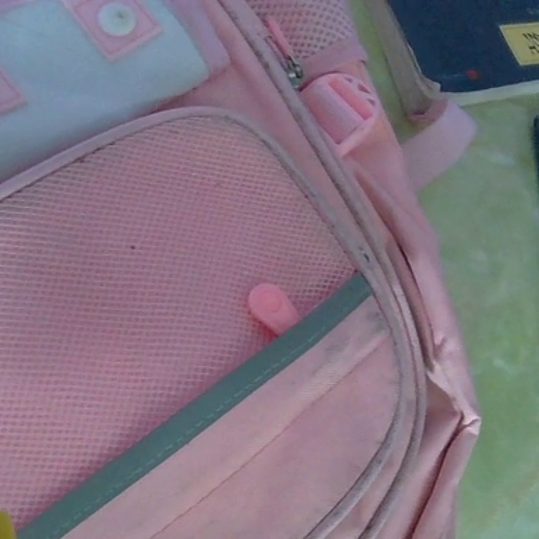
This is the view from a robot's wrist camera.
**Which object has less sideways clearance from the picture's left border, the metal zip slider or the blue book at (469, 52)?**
the metal zip slider

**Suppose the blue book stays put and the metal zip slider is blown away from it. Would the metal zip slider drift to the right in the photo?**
no

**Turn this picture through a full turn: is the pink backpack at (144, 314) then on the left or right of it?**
left

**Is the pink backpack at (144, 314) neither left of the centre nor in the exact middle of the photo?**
no

